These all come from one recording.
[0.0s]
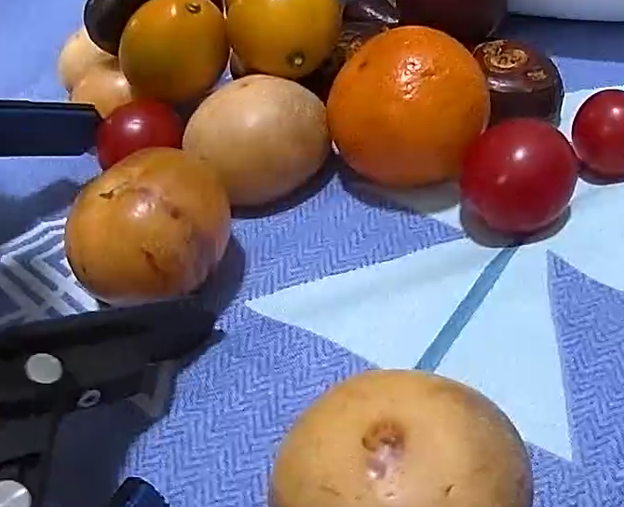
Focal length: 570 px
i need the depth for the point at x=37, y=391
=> 9.3 cm
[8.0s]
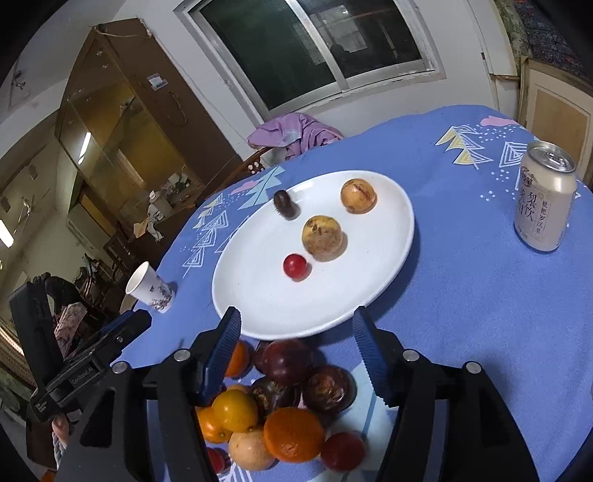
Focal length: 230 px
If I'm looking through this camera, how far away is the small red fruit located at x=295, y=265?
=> 24.0 cm
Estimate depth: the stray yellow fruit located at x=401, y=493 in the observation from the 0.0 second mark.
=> 7.6 cm
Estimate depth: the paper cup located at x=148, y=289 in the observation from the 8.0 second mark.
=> 33.7 cm
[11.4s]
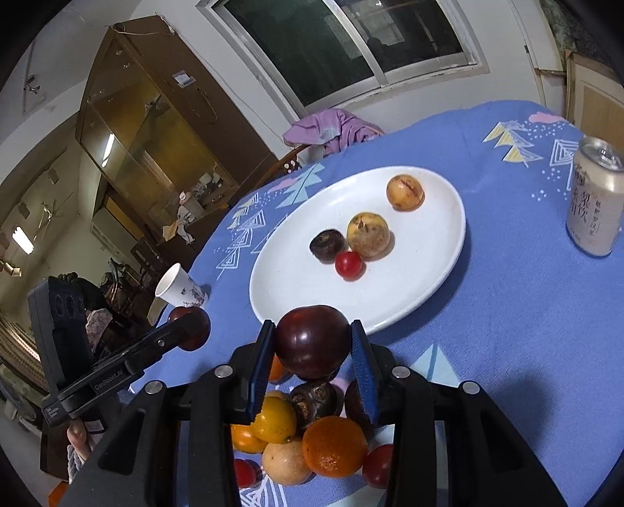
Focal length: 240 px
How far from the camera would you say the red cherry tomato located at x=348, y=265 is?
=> 23.2 cm
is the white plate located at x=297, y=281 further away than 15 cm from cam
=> yes
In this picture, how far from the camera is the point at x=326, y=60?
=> 98.6 cm
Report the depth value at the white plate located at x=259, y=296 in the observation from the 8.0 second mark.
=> 26.6 cm
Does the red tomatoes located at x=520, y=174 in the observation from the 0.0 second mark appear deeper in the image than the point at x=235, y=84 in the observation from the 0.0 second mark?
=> no
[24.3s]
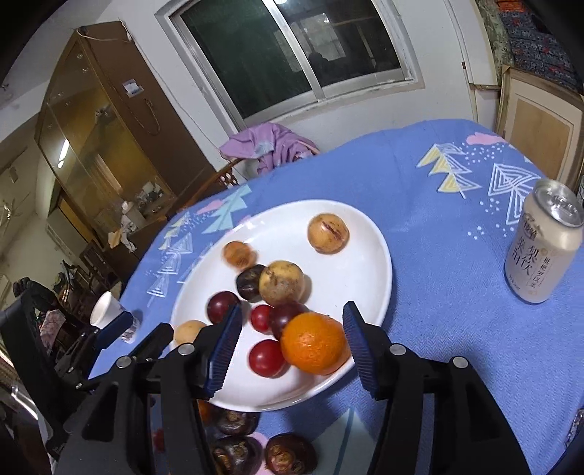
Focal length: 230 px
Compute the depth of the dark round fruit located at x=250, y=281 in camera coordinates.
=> 24.1 cm
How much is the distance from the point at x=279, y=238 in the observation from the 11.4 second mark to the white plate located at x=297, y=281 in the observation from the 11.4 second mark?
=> 8.5 cm
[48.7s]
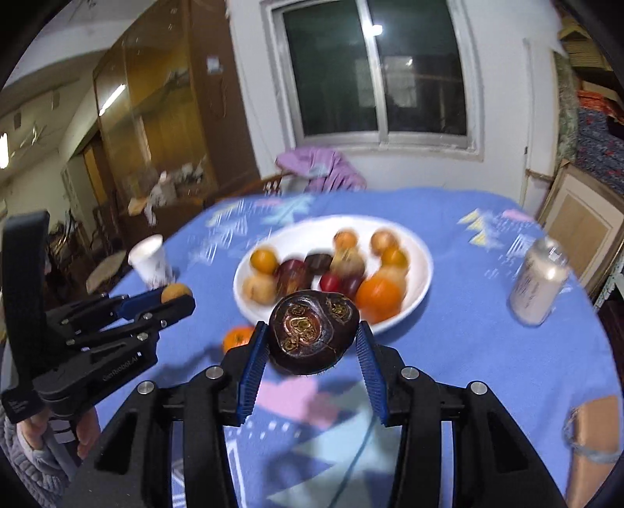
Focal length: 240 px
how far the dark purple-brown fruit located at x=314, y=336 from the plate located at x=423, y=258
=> 22.6 cm
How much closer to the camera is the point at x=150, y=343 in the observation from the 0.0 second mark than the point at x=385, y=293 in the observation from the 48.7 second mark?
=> 9.0 cm
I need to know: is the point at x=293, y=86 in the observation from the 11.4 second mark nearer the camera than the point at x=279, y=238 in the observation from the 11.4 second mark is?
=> no
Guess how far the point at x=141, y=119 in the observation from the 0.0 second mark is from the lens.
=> 17.6 cm
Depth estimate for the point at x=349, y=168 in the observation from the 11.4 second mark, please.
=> 41.9 cm
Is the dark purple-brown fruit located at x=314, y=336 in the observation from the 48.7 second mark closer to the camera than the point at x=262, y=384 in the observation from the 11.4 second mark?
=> no
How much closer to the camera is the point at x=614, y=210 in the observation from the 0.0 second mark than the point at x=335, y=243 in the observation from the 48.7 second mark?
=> 20.5 cm
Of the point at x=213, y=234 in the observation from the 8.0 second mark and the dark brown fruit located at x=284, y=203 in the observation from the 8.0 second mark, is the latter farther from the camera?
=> no
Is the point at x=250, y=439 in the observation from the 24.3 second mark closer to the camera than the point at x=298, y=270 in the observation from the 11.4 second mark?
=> yes
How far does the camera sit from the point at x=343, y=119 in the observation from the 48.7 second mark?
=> 127.7 cm
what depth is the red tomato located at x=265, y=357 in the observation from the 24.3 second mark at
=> 16.2 cm
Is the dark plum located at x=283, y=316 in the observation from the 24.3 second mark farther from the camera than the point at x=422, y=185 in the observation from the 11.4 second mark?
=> no
